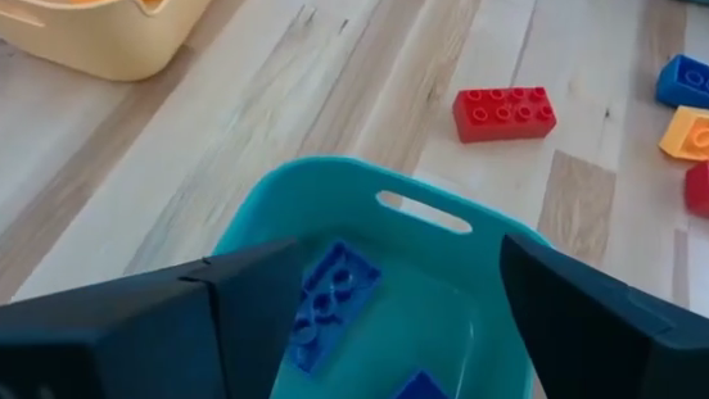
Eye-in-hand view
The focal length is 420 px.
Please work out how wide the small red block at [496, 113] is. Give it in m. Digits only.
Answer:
0.034
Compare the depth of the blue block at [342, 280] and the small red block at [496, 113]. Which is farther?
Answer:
small red block
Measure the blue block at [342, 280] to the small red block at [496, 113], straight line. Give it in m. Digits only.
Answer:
0.148
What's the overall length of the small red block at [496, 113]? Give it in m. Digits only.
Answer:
0.067
